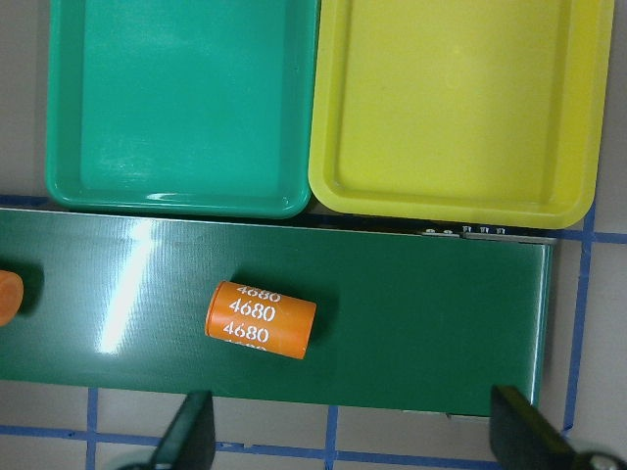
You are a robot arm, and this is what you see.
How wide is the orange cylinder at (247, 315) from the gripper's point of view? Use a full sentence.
The orange cylinder at (247, 315) measures 0.046 m across.
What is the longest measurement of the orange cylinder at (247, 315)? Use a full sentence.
In real life, the orange cylinder at (247, 315) is about 0.083 m long.
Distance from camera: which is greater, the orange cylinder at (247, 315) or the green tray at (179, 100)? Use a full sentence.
Comparing the green tray at (179, 100) and the orange cylinder at (247, 315), the more distant object is the green tray.
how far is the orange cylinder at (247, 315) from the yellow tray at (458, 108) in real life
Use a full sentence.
Going straight from the yellow tray at (458, 108) to the orange cylinder at (247, 315) covers 0.280 m.
